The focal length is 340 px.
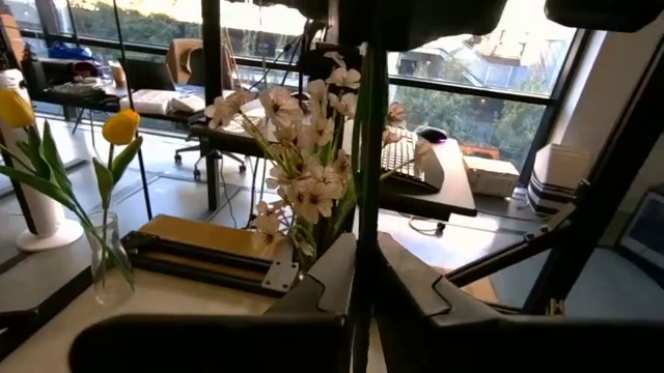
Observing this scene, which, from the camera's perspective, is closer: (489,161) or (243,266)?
(243,266)

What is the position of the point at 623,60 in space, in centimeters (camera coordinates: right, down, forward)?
(198.0, -89.2, 229.2)

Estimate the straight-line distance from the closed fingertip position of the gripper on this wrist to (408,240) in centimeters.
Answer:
214.2

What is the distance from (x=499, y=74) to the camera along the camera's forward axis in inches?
110.19

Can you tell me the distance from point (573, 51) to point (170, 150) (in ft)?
11.283

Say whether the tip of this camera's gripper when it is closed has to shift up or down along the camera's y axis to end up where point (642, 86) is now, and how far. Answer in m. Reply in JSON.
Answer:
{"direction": "up", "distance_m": 0.129}

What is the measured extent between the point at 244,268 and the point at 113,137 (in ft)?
1.066

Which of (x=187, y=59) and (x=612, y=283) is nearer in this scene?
(x=612, y=283)

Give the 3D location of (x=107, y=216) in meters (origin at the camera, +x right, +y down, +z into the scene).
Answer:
(-0.322, 0.037, 0.470)

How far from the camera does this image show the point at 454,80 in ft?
9.408

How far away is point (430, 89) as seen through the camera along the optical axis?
9.650 ft

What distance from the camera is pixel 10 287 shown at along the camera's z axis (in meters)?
1.547

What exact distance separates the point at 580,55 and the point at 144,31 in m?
3.551

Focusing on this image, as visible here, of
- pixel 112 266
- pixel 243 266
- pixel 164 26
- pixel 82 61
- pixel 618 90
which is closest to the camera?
pixel 112 266

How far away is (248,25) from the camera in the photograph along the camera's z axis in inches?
109.98

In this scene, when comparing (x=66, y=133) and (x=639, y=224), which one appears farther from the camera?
(x=66, y=133)

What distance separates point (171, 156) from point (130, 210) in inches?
34.09

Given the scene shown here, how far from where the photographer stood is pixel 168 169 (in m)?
2.753

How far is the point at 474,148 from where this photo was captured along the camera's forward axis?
3.111 metres

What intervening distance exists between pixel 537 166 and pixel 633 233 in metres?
0.806

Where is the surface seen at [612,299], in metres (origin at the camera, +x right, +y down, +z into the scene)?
(1.621, 0.645, 1.946)

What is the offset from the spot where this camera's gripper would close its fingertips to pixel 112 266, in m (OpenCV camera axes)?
(-0.357, 0.101, 0.409)

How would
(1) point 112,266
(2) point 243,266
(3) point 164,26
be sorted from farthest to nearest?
(3) point 164,26 > (2) point 243,266 > (1) point 112,266

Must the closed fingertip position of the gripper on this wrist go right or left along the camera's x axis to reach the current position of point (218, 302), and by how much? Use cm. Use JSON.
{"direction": "left", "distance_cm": 20.4}

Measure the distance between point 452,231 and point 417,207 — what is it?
167.8cm

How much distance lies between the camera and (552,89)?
2.774 m

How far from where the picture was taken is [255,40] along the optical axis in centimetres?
284.3
